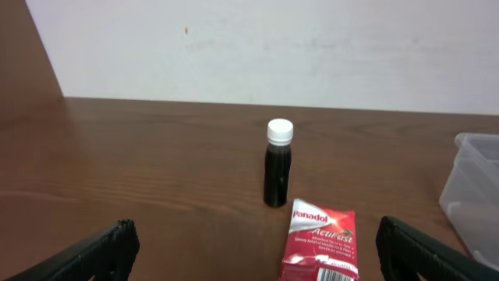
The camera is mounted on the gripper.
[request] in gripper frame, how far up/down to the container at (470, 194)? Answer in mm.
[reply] The up/down move of the end effector in its own frame that lines it up with the container at (470, 194) is 100 mm down.
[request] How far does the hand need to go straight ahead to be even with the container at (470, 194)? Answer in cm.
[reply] The gripper's remaining advance to be level with the container at (470, 194) is 14.9 cm.
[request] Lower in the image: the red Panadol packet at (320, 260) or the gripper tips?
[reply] In the image, the red Panadol packet at (320, 260) appears lower than the gripper tips.
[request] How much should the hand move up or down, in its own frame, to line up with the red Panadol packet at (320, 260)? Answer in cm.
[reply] For the arm to point straight at the red Panadol packet at (320, 260), its up/down shift in the gripper's own frame is 12.8 cm down.
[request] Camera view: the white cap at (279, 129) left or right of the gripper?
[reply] Relative to my fingers, the white cap at (279, 129) is on my right.
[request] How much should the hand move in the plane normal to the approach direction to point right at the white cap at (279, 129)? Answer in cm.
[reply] Aligning the claw with the white cap at (279, 129) in the gripper's frame takes 3.2 cm to the right and 4.1 cm down.
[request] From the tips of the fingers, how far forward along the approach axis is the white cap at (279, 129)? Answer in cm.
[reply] Measured along the approach axis, the fingertips are short of the white cap at (279, 129) by 19.1 cm.
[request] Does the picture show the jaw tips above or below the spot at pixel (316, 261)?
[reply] In the picture, the jaw tips are above the spot at pixel (316, 261).
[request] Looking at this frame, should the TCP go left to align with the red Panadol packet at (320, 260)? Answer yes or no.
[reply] No
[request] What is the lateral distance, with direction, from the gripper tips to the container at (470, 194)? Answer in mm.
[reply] I need to move sideways to line up with the container at (470, 194), and the move is 239 mm to the right.
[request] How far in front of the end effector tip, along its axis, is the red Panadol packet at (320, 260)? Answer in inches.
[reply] The approach-axis offset between the TCP and the red Panadol packet at (320, 260) is 3.5 in.
